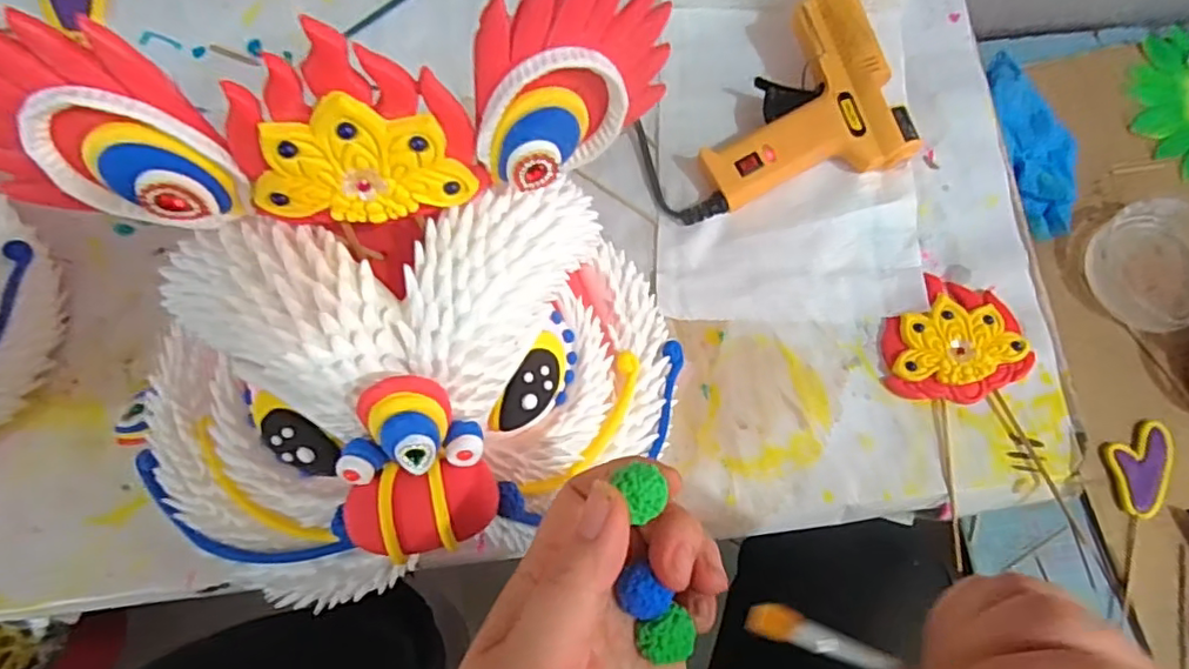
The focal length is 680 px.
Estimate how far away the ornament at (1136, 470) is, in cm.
51.2
